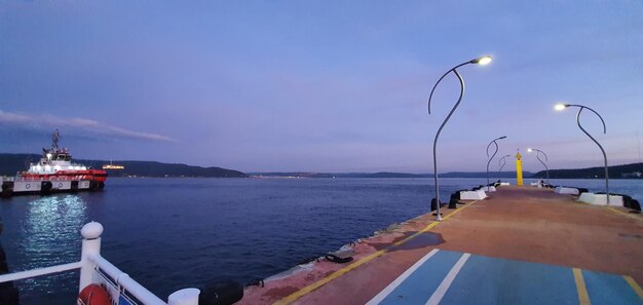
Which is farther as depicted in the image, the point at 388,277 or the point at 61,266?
the point at 388,277

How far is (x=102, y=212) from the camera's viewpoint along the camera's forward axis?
1533 inches

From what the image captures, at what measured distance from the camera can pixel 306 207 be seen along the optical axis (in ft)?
144

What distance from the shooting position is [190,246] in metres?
19.7

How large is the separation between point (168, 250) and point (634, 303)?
2085cm

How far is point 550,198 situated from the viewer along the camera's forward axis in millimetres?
25062

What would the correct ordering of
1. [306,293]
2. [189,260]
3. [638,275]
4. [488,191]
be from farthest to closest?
[488,191], [189,260], [638,275], [306,293]

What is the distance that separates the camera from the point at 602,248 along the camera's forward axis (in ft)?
28.6

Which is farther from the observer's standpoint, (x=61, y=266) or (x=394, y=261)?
(x=394, y=261)

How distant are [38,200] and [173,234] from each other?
46866 millimetres

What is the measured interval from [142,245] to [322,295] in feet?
64.7

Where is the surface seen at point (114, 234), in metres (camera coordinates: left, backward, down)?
(17.32, -24.61, 6.88)

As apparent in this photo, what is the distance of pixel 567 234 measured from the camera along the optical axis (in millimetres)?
10578

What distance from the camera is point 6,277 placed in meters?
3.19

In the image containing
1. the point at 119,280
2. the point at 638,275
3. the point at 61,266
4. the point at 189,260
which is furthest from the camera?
the point at 189,260

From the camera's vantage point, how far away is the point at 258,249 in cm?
1905

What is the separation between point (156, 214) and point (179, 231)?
47.4 feet

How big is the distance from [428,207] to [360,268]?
41002 mm

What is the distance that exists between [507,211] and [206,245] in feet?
62.6

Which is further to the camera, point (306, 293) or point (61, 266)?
point (306, 293)

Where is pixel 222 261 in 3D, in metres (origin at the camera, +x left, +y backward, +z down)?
(5.49, -16.30, 6.04)

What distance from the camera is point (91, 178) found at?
233 ft

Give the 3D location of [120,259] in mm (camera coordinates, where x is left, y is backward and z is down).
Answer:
(11665, -17078, 6205)
